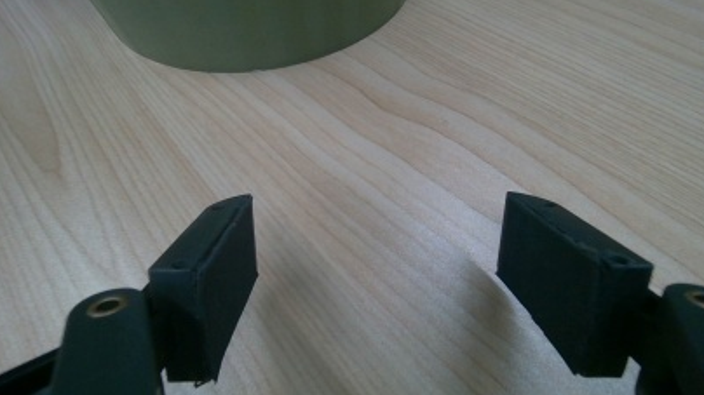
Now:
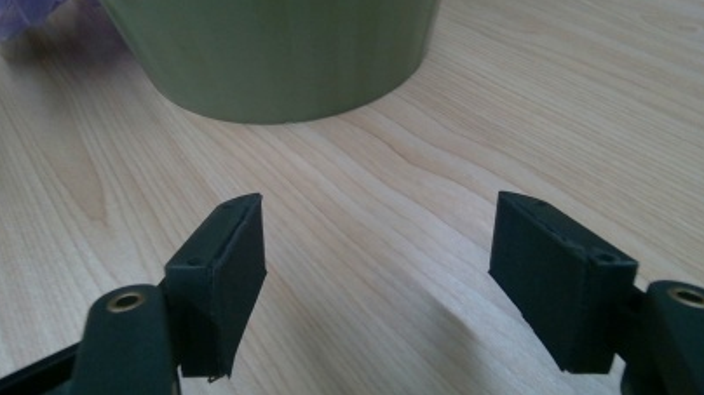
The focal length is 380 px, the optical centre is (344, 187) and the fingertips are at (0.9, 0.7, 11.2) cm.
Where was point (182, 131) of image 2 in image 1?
[143, 81]
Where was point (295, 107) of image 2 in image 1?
[261, 54]
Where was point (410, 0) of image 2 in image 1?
out of view
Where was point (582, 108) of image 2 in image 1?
[571, 50]
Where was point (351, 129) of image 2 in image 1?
[322, 76]
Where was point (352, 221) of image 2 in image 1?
[318, 169]
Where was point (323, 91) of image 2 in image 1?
[289, 34]
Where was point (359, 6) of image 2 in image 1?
out of view
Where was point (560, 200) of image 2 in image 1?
[540, 146]
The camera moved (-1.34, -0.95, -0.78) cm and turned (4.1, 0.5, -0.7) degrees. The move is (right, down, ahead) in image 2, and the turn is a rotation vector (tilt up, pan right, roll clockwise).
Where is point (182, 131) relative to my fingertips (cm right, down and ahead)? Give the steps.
Match in image 1: (143, 81)
Lens distortion: small
With the camera's turn undone = (143, 81) rotated by (-4.1, -0.5, 0.7) degrees = (143, 107)
Shift in x = 143 - 182 = -39 px
Pixels from centre = 143 - 344 = -201 px
Depth = (focal length * move right - pixels from centre * move ahead) / shift = (380 * (-1.34) - (-201) * (-0.78)) / (-39) = (-509.2 - 156.78) / (-39) = -665.98 / (-39) = 17.1 cm
Right of the camera = (x - centre x) * depth / focal length = (182 - 344) * 17.1 / 380 = -7.3 cm
Down from the camera = (y - centre y) * depth / focal length = (131 - 187) * 17.1 / 380 = -2.5 cm
From the fingertips = (right, down, depth) - fingertips = (-7.3, -2.5, 17.1) - (0.9, 0.7, 11.2) = (-8.2, -3.2, 5.9) cm
Between the fingers? no
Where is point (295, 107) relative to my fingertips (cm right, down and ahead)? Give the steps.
Match in image 1: (261, 54)
Lens distortion: small
With the camera's turn undone = (261, 54) rotated by (-4.1, -0.5, 0.7) degrees = (261, 83)
Shift in x = 261 - 295 = -34 px
Pixels from centre = 261 - 344 = -83 px
Depth = (focal length * move right - pixels from centre * move ahead) / shift = (380 * (-1.34) - (-83) * (-0.78)) / (-34) = (-509.2 - 64.74) / (-34) = -573.94 / (-34) = 16.9 cm
Right of the camera = (x - centre x) * depth / focal length = (295 - 344) * 16.9 / 380 = -2.2 cm
Down from the camera = (y - centre y) * depth / focal length = (107 - 187) * 16.9 / 380 = -3.6 cm
From the fingertips = (right, down, depth) - fingertips = (-2.2, -3.6, 16.9) - (0.9, 0.7, 11.2) = (-3.1, -4.3, 5.7) cm
Between the fingers? no
